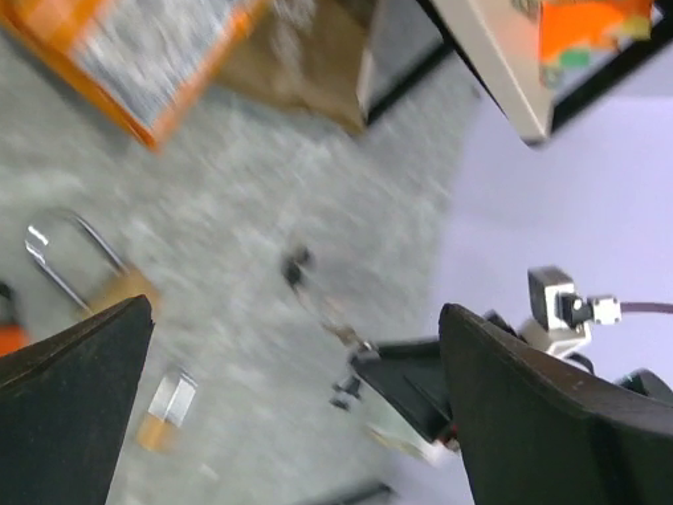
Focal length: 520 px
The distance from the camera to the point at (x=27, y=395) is 8 cm.
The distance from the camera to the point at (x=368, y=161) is 67 cm.
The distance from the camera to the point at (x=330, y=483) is 72 cm.
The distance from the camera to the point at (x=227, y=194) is 48 cm.
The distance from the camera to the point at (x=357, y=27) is 48 cm.
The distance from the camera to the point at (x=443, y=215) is 89 cm.
